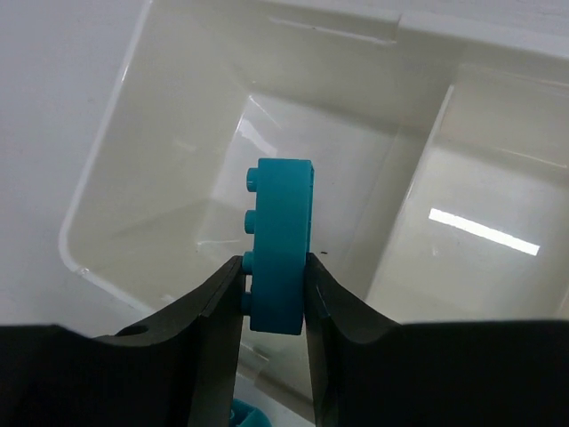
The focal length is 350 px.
<question>Check whether the distance from the camera to pixel [309, 259] exceeds 300mm.
A: Yes
B: No</question>
<answer>B</answer>
<question>dist pixel [254, 37] to pixel [309, 259]?
A: 113mm
B: 12mm
C: 53mm
D: 25mm</question>
<answer>A</answer>
<question>depth of pixel [254, 37]
A: 63mm
B: 104mm
C: 171mm</question>
<answer>C</answer>
<question>Range to pixel [241, 26]?
A: 66mm
B: 165mm
C: 104mm</question>
<answer>B</answer>
<question>How do pixel [284, 50] and pixel [517, 36] compare, which is closer to the camera?
A: pixel [517, 36]
B: pixel [284, 50]</question>
<answer>A</answer>
<question>Pixel [485, 126] is how far from the camera?
A: 332mm
B: 231mm
C: 160mm
D: 478mm</question>
<answer>C</answer>
<question>Let me know the depth of pixel [545, 261].
A: 175mm
B: 120mm
C: 373mm
D: 255mm</question>
<answer>A</answer>
<question>how far apart pixel [517, 36] and pixel [485, 126]
A: 34mm
B: 59mm</question>
<answer>B</answer>
